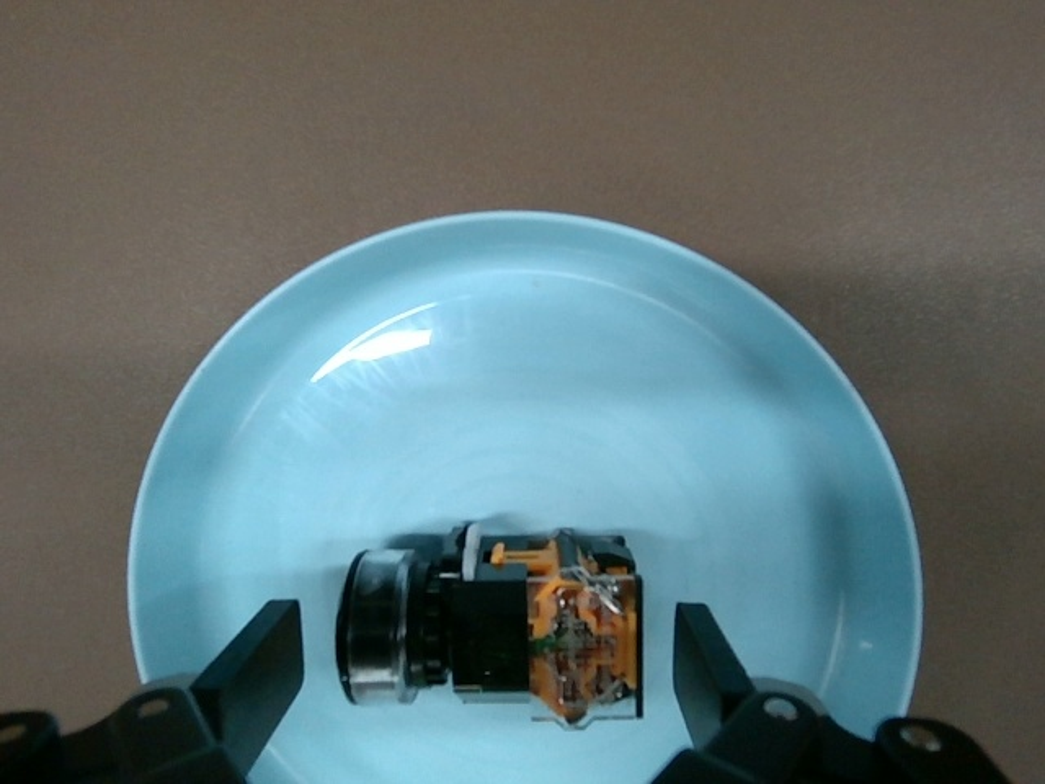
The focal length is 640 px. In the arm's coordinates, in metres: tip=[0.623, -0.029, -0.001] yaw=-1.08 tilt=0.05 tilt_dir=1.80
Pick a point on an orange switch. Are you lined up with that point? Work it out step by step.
Orange switch: pixel (531, 637)
Where the gripper would land: (487, 638)
Error right in the picture ≈ 0.013 m
Error up in the picture ≈ 0.012 m
Picture right, in the arm's axes = (cos(yaw), sin(yaw)) = (cos(-1.08), sin(-1.08)) = (0.471, -0.882)
Picture up, in the arm's axes = (-sin(yaw), cos(yaw)) = (0.882, 0.471)
Move = error right × picture right + error up × picture up = 0.013 × (0.471, -0.882) + 0.012 × (0.882, 0.471) = (0.017, -0.006) m
Goal = tip + move = (0.623, -0.029) + (0.017, -0.006) = (0.640, -0.035) m
Length of the move = √(0.017² + (-0.006)²) = 0.018 m
Lined up (within 0.02 m)? 0.018 < 0.02, so yes
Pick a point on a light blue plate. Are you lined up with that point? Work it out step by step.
Light blue plate: pixel (523, 343)
Where the gripper would land: (487, 638)
Error right in the picture ≈ 0.011 m
Error up in the picture ≈ 0.077 m
Picture right, in the arm's axes = (cos(yaw), sin(yaw)) = (cos(-1.08), sin(-1.08)) = (0.471, -0.882)
Picture up, in the arm's axes = (-sin(yaw), cos(yaw)) = (0.882, 0.471)
Move = error right × picture right + error up × picture up = 0.011 × (0.471, -0.882) + 0.077 × (0.882, 0.471) = (0.073, 0.027) m
Goal = tip + move = (0.623, -0.029) + (0.073, 0.027) = (0.696, -0.002) m
Length of the move = √(0.073² + 0.027²) = 0.078 m
Lined up (within 0.02 m)? 0.078 ≥ 0.02, so no
